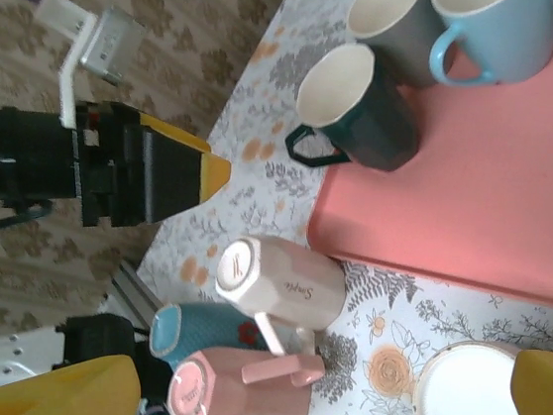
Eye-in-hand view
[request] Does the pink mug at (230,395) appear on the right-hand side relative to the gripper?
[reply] no
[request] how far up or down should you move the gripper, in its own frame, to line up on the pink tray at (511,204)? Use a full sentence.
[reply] The up/down offset of the pink tray at (511,204) from the tool axis, in the gripper's own frame, is 1.8 in down.
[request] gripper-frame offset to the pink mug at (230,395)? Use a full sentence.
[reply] The fingertips will meet the pink mug at (230,395) after a gripper-frame move of 2.8 in to the left, 7.1 in down and 5.9 in forward.
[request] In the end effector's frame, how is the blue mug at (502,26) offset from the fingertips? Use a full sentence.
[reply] In the end effector's own frame, reaching the blue mug at (502,26) takes a move of 5.4 in to the right, 3.3 in up and 9.9 in forward.
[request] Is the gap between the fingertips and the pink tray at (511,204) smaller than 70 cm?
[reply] yes
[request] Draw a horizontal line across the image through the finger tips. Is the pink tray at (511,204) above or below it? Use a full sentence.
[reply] The pink tray at (511,204) appears above the finger tips in the image.
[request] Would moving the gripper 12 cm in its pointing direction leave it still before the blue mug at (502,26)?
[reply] yes
